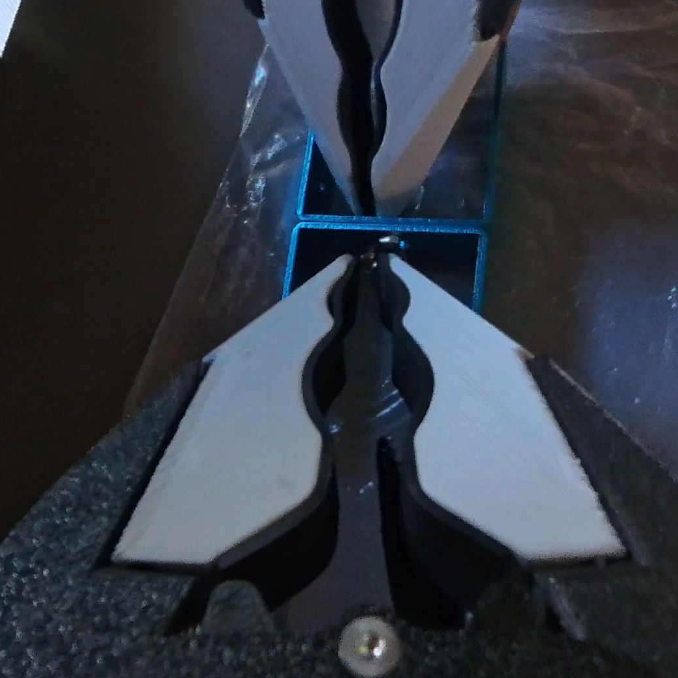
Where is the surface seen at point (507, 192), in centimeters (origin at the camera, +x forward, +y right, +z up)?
(16.1, 5.4, 4.8)

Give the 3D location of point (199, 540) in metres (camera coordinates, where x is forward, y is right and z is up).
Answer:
(0.068, -0.017, -0.025)

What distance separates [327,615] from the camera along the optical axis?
15.8 cm

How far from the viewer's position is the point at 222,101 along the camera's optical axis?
0.662 feet

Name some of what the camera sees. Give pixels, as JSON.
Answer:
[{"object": "crinkled clear plastic bag", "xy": [650, 175]}]

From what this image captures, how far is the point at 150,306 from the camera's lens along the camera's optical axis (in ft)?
0.65

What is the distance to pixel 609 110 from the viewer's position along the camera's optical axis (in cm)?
15.5

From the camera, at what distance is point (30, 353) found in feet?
0.69

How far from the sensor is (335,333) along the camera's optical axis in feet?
0.34

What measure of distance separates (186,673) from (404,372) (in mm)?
66

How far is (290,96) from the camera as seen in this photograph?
19.2 cm

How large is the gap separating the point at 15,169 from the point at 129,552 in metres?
0.22

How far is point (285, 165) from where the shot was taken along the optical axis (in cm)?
18.8
